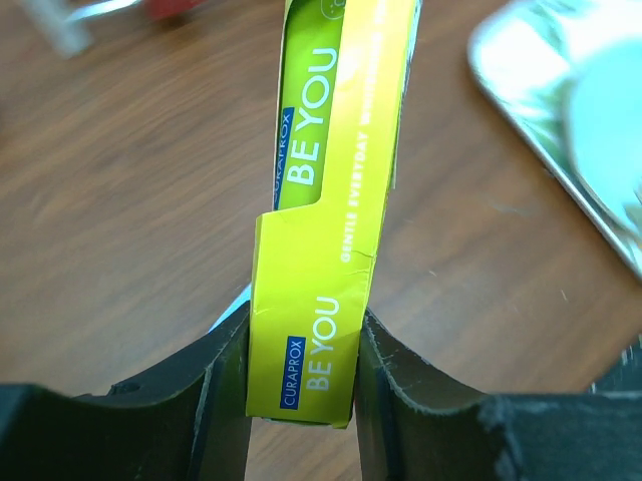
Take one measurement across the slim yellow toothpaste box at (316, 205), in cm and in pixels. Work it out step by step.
True size ≈ 3.3 cm
Opposite edges: (274, 200), (383, 214)
Size in the image = sqrt((383 - 274)^2 + (214 - 200)^2) = 110 px
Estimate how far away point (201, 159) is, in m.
0.31
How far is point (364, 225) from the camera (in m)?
0.11
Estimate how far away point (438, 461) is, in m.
0.04
